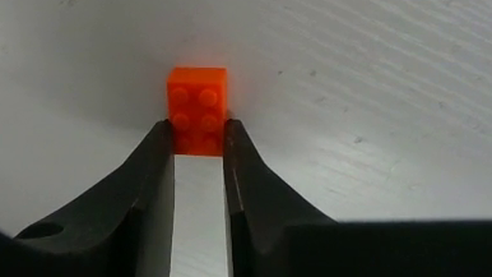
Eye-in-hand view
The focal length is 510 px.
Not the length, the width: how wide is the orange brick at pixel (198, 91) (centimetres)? That'd be about 1.7 centimetres.
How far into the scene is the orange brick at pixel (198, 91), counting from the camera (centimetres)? Somewhere near 13.9 centimetres.
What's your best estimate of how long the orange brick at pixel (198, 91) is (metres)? 0.025 metres.
